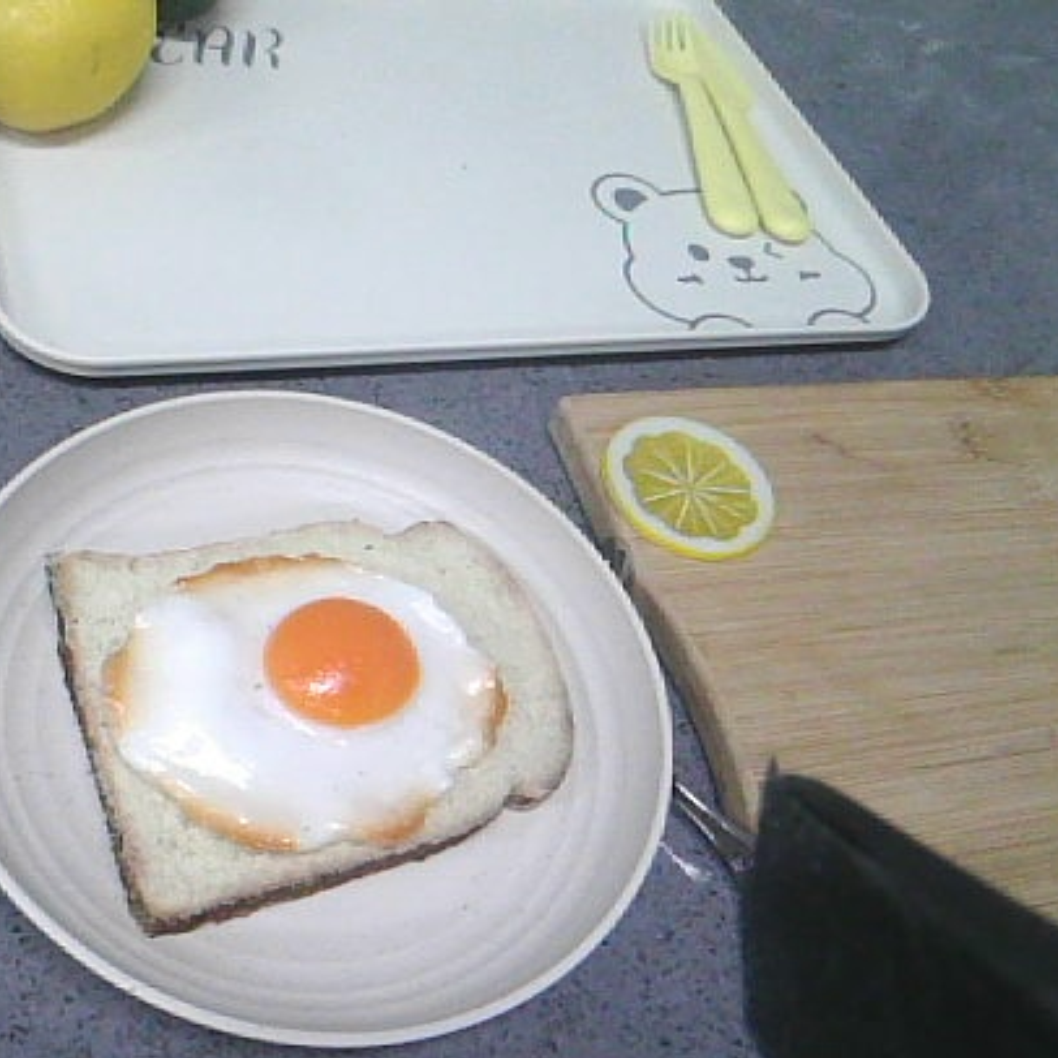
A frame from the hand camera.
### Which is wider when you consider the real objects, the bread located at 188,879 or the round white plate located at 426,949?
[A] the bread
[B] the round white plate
[B] the round white plate

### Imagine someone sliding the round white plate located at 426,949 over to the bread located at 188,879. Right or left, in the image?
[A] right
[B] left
[B] left

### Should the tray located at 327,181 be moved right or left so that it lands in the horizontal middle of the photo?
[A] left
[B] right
[B] right

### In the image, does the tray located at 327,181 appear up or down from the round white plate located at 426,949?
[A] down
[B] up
[B] up

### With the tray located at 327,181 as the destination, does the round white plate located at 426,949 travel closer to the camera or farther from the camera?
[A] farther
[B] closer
[A] farther

